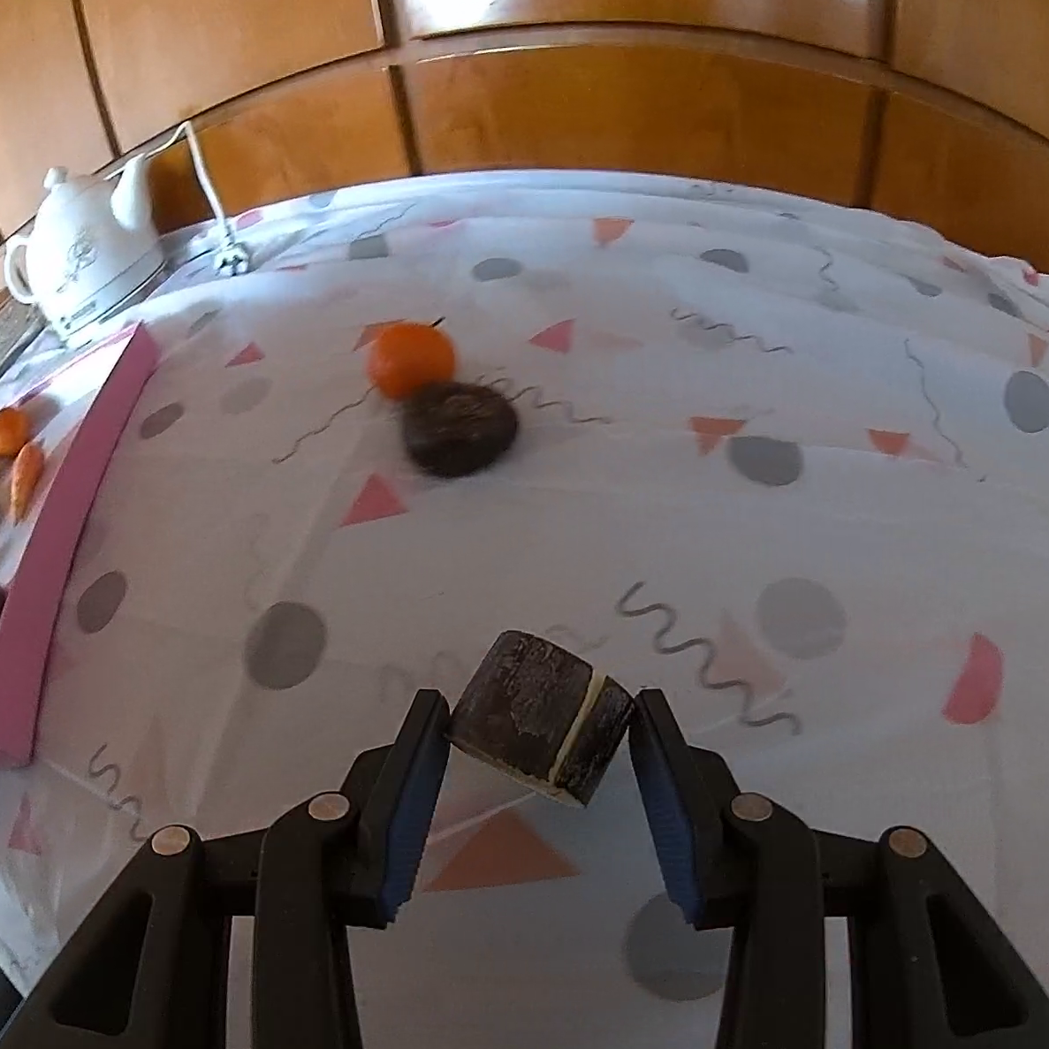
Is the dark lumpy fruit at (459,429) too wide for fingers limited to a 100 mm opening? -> no
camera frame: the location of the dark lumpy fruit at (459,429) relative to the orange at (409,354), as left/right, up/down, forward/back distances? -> right: 24 mm, down: 38 mm and back: 19 mm
